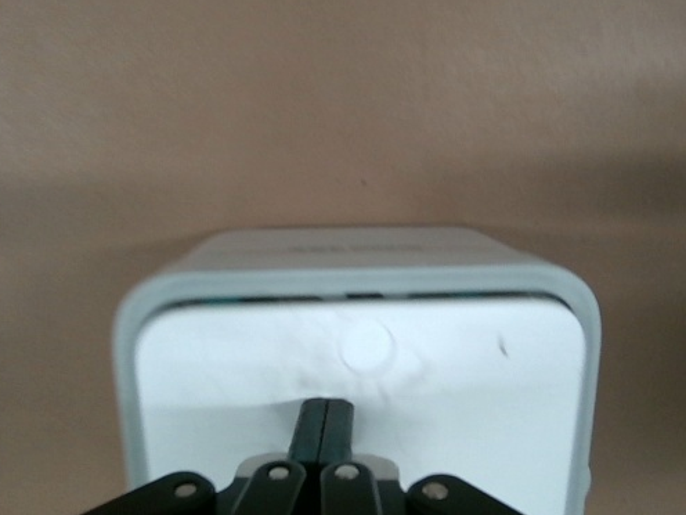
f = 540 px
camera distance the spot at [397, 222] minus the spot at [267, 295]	12 cm.
